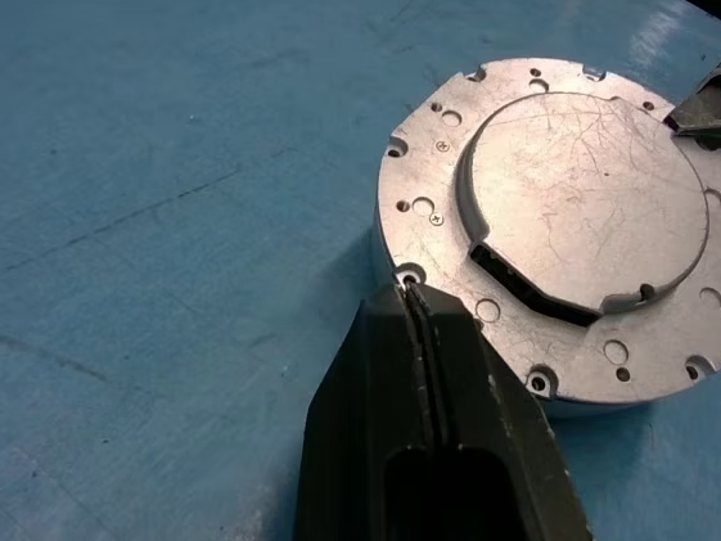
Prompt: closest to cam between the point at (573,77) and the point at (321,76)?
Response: point at (573,77)

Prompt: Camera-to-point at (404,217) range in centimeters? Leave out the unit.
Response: 11.8

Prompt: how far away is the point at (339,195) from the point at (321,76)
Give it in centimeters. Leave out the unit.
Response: 7.3

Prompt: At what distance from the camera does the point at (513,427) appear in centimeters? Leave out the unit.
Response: 6.3

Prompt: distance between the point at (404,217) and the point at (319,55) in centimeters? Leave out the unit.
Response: 13.5

